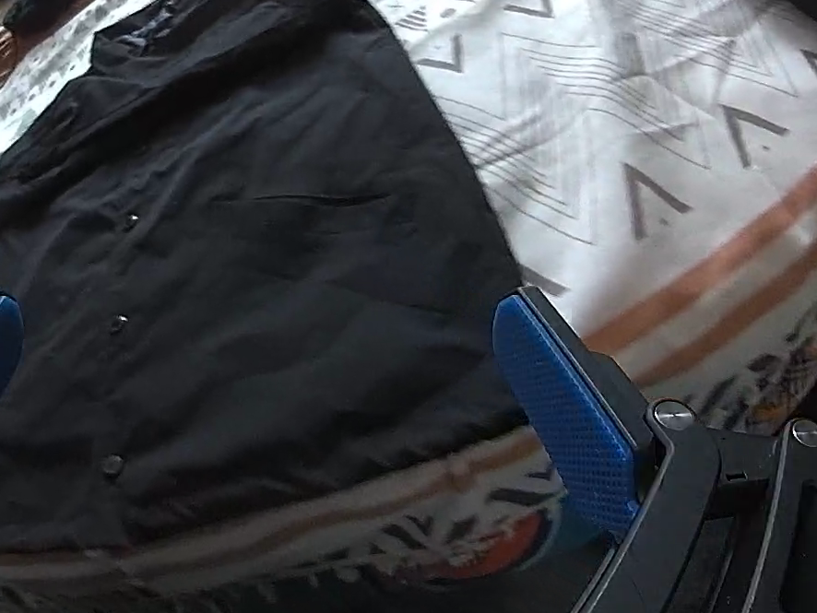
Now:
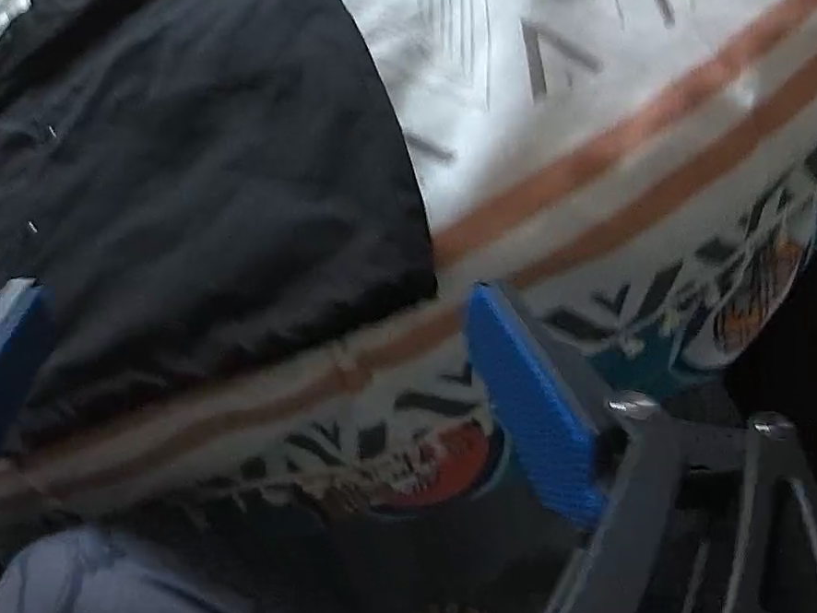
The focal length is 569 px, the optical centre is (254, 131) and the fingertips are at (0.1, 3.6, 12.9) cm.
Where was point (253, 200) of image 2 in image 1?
[374, 321]
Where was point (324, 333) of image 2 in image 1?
[449, 448]
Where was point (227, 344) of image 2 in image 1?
[357, 457]
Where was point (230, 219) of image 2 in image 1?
[349, 337]
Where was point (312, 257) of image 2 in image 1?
[439, 380]
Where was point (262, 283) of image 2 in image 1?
[390, 401]
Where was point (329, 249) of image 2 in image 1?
[456, 374]
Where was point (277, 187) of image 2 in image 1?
[398, 311]
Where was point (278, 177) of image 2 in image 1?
[401, 302]
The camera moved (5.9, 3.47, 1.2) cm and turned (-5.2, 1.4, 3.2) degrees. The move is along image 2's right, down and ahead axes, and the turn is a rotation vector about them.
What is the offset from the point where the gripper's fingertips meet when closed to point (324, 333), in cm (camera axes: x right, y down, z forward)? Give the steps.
Match in image 1: (449, 448)
Lens distortion: too large to triangulate
Depth ≈ 20.7 cm
Right of the camera ≈ 2.7 cm
Down from the camera ≈ 7.7 cm
Offset = (right, down, depth) - fingertips = (2.7, 7.7, 20.7) - (0.1, 3.6, 12.9) = (2.6, 4.1, 7.8) cm
Between the fingers? no
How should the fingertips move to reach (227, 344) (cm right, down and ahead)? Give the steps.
Match in image 1: (357, 457)
Lens distortion: too large to triangulate
Depth ≈ 22.1 cm
Right of the camera ≈ -1.1 cm
Down from the camera ≈ 8.7 cm
Offset = (right, down, depth) - fingertips = (-1.1, 8.7, 22.1) - (0.1, 3.6, 12.9) = (-1.2, 5.1, 9.2) cm
Between the fingers? no
